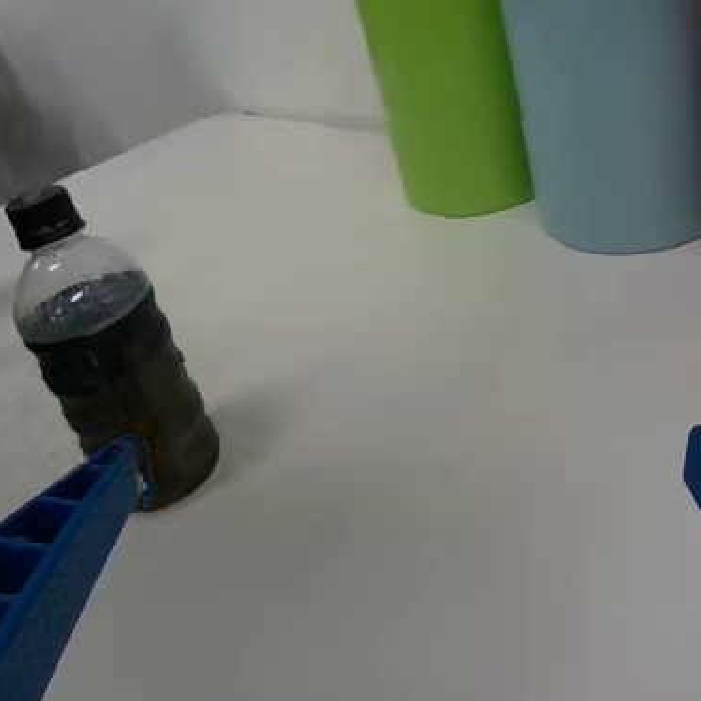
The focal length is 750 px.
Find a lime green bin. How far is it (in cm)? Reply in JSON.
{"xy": [438, 49], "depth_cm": 58.0}
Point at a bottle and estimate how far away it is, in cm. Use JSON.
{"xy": [95, 326], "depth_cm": 36.2}
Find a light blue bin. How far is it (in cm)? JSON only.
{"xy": [613, 49], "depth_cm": 46.7}
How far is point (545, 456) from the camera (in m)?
0.385
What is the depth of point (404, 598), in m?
0.328
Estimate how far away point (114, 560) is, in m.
0.386
